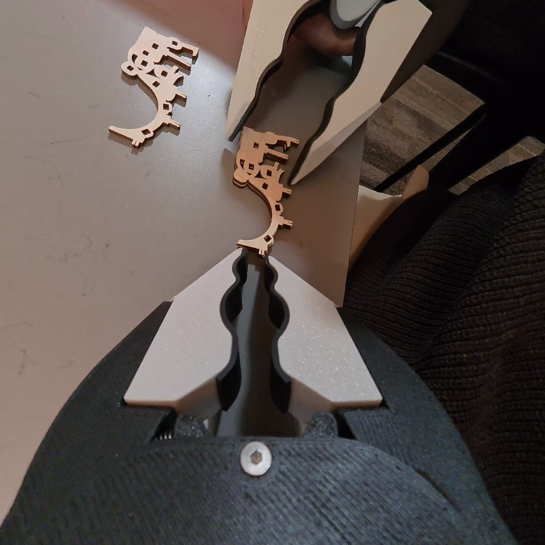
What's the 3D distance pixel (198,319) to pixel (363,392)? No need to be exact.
It's about 5cm.
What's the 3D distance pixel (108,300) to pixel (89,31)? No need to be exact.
It's about 16cm.
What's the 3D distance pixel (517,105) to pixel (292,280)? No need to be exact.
It's about 32cm.
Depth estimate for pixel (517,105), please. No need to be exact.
Roughly 27cm from the viewpoint.
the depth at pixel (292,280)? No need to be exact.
That's 11cm.
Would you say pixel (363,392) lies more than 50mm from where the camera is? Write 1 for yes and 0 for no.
1
